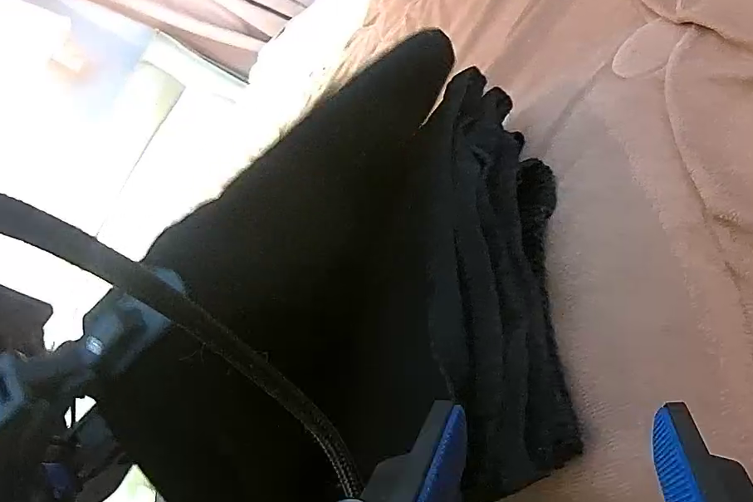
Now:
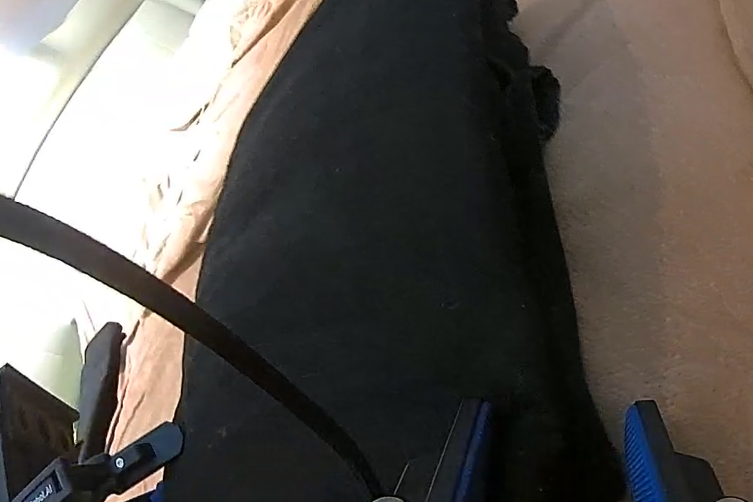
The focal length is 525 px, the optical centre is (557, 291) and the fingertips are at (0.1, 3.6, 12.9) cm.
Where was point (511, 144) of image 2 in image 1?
[484, 209]
